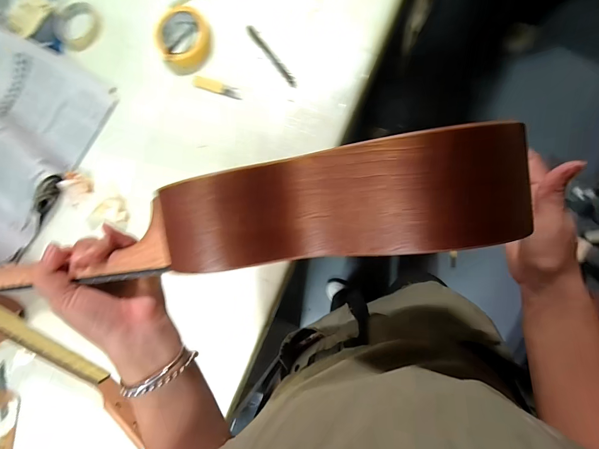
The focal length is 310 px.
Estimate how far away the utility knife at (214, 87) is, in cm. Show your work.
Edges: (192, 80), (240, 94)
Actual span across the line of sight ~ 8.9 cm
Span in pixels = sqrt((240 - 192)**2 + (94 - 80)**2) = 50 px
Distance from the camera = focal length * actual span / span in pixels = 310 * 8.9 / 50 = 55.2 cm
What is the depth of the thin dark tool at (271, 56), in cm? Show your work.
Edges: (247, 25), (296, 87)
Actual span across the line of sight ~ 13.7 cm
Span in pixels = sqrt((296 - 247)**2 + (87 - 25)**2) = 79 px
Distance from the camera = focal length * actual span / span in pixels = 310 * 13.7 / 79 = 53.8 cm
